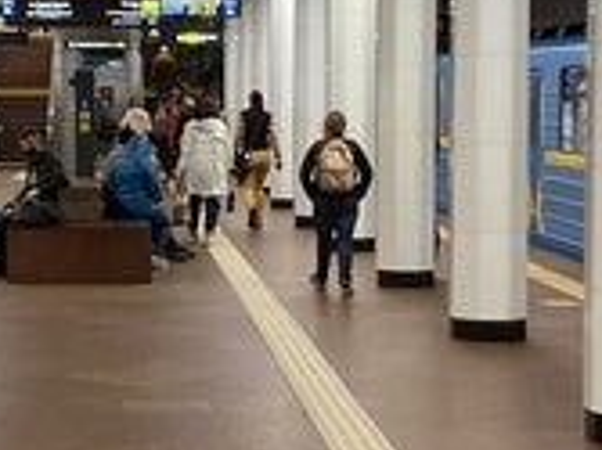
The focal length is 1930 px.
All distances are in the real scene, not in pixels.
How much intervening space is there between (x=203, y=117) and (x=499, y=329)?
797cm

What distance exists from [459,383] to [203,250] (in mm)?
9086

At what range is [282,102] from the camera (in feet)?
92.3

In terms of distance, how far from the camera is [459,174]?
12531mm

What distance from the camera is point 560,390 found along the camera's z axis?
1061cm

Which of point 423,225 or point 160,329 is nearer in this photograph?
point 160,329

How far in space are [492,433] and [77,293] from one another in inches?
271

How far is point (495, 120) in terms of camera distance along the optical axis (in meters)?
12.3

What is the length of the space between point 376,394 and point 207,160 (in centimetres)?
982

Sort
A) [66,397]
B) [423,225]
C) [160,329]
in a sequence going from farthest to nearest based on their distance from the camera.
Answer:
[423,225] > [160,329] > [66,397]

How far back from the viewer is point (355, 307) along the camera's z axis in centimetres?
1457

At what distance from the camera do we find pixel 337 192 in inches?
608

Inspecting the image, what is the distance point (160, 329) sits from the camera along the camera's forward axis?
13.1 metres

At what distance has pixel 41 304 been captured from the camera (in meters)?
14.6

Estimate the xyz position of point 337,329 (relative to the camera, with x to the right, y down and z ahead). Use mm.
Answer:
(233, 704, 13143)

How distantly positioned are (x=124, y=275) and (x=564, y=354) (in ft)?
17.5

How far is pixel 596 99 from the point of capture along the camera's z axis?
901 cm

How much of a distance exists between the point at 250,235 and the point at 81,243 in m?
5.76

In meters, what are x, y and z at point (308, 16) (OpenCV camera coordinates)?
(0.08, -2.57, 23.73)

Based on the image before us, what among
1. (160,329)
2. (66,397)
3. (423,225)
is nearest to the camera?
(66,397)

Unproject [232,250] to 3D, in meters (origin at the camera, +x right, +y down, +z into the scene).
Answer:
(-0.71, 0.26, 19.83)
